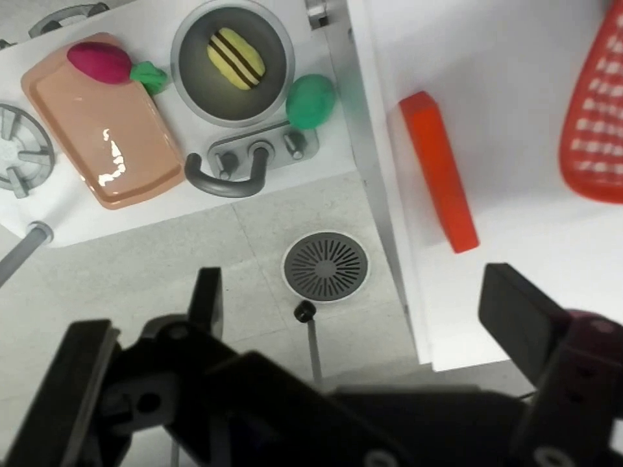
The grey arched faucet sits 53.0 cm from the camera.
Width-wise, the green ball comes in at 6.2 cm.
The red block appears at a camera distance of 25.6 cm.
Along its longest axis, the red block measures 9.5 cm.
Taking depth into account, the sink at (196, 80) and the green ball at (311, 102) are 16.6 cm apart.
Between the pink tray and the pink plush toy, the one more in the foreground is the pink plush toy.
